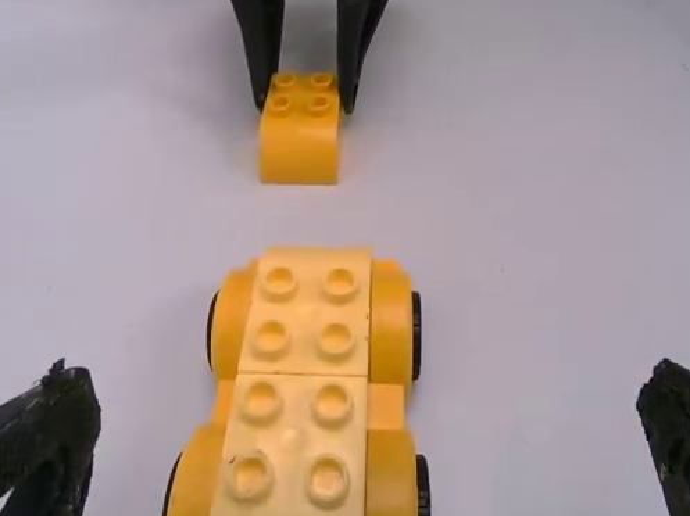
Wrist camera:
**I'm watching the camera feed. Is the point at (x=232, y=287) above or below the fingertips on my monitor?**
above

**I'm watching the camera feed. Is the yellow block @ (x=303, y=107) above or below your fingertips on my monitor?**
above

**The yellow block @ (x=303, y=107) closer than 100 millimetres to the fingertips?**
nope

